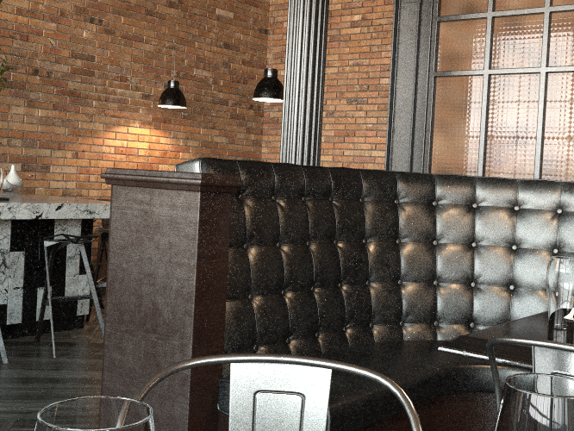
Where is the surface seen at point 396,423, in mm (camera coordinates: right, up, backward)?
(368, -695, -2556)

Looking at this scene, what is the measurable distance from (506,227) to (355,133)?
531 cm

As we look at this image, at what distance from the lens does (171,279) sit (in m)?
2.44

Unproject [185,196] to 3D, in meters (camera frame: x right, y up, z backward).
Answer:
(-0.31, 0.06, -2.40)

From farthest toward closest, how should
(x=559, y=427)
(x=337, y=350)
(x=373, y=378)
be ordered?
(x=337, y=350) → (x=373, y=378) → (x=559, y=427)

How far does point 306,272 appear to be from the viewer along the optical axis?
9.48ft

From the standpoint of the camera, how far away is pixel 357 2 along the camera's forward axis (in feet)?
27.9

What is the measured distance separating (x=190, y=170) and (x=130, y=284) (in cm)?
42

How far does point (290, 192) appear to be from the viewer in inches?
113

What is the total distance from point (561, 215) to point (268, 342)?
1.43 metres

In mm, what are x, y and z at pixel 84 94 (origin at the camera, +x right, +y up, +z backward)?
(-1934, 1159, -7402)

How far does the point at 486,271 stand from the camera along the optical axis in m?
3.28

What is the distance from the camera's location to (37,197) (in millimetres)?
5674

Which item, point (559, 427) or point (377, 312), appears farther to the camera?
point (377, 312)

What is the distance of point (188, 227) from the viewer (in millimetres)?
2392

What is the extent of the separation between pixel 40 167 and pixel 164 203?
503 cm

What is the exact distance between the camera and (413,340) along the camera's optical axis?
126 inches

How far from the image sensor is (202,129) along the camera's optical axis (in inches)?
339

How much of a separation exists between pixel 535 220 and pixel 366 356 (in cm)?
102

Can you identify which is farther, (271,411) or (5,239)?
(5,239)

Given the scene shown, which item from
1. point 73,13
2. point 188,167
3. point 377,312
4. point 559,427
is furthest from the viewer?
point 73,13

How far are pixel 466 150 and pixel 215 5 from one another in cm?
532

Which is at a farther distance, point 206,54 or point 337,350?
point 206,54
